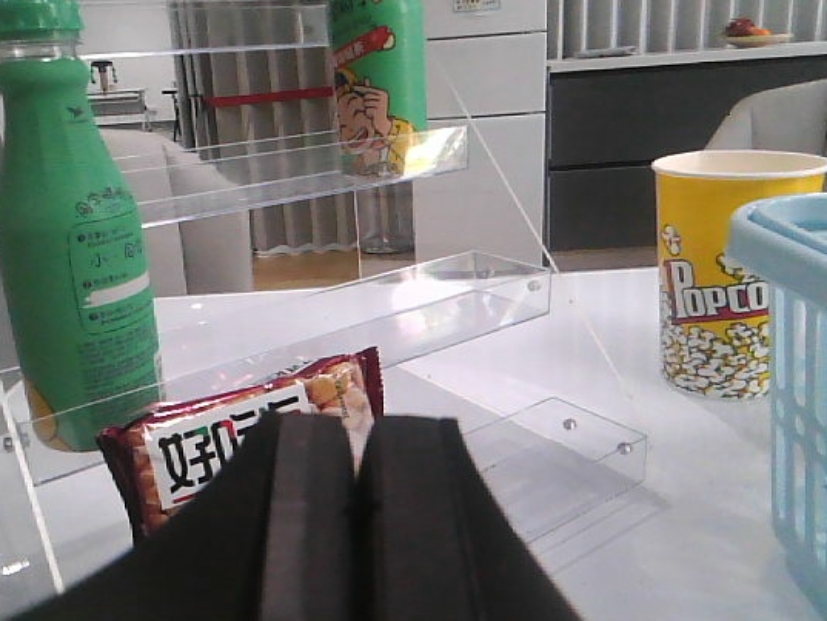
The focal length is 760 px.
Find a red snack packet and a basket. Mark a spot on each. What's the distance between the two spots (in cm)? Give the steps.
Red snack packet: pixel (162, 458), depth ≈ 32.7 cm
Basket: pixel (792, 239), depth ≈ 32.4 cm
Offset across the image ≈ 28.3 cm
Depth offset = 32.7 - 32.4 = 0.3 cm
Straight-line distance = sqrt(offset across the image^2 + depth offset^2) = sqrt(28.3^2 + 0.3^2) = 28.3 cm
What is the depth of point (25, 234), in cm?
33.1
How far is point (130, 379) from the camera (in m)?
0.360
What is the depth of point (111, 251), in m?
0.344
